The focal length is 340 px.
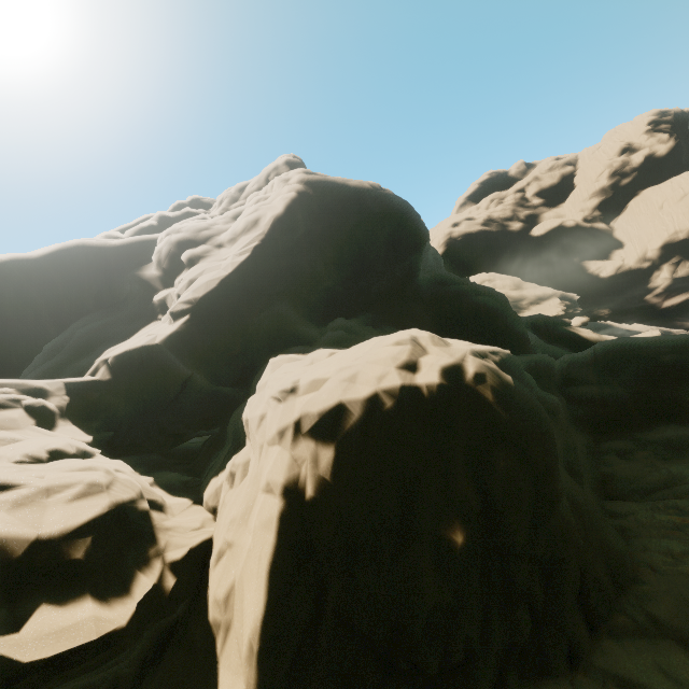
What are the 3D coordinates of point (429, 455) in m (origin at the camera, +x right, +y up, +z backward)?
(1.99, -2.62, -8.10)

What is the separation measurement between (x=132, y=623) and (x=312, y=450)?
4477 mm

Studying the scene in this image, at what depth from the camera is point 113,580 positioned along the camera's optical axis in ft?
21.2

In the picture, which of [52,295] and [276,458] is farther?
[52,295]

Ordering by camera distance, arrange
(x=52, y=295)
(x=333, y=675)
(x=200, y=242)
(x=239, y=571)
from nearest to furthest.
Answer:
(x=333, y=675), (x=239, y=571), (x=200, y=242), (x=52, y=295)

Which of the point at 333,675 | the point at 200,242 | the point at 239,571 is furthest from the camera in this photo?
the point at 200,242

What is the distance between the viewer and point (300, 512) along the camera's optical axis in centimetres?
751

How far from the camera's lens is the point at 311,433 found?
880 centimetres

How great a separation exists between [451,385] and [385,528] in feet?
12.5

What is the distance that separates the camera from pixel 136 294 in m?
24.2

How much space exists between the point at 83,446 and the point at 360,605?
30.2 feet

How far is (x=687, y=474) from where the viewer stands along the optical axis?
10.8m

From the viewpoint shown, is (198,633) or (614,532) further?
(614,532)

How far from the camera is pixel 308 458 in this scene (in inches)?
325

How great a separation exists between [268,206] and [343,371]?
17185mm

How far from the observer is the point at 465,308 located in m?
22.9

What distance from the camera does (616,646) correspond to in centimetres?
650

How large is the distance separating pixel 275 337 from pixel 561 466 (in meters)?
11.4

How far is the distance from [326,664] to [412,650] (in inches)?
63.3

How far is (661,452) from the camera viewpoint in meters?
12.5

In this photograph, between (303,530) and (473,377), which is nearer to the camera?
(303,530)

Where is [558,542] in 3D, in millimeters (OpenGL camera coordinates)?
(4606, -4258, -7426)

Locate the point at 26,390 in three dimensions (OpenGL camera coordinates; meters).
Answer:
(-11.49, -1.65, -12.45)
